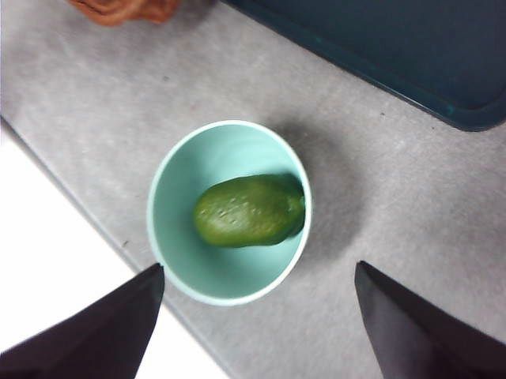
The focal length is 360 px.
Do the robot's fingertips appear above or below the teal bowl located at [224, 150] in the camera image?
below
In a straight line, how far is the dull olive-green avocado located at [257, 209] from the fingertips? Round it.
11 centimetres
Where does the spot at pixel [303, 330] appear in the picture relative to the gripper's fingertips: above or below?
below
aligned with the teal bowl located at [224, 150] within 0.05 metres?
yes
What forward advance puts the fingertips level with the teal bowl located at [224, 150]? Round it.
16 centimetres
